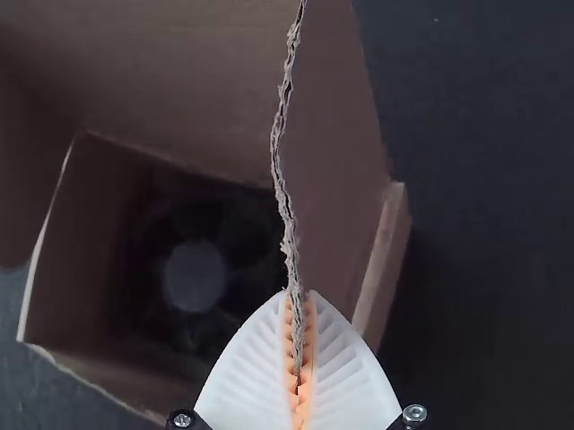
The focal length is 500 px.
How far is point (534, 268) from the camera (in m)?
0.248
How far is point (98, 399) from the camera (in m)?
0.305
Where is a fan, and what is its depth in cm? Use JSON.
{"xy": [193, 273], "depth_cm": 27.0}
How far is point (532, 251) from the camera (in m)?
0.250
